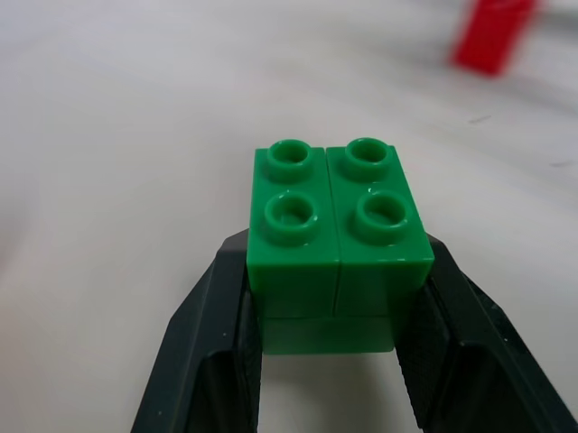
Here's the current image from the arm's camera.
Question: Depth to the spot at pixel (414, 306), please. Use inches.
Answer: ~2.9 inches.

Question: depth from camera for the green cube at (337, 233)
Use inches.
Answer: ~2.7 inches.

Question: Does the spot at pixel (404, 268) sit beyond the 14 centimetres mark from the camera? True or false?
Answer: False.

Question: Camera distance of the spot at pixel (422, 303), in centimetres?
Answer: ~6.9 centimetres.

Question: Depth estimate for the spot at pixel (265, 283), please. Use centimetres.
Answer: ~6.8 centimetres.

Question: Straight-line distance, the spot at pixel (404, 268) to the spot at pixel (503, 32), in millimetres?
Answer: ~201 millimetres.

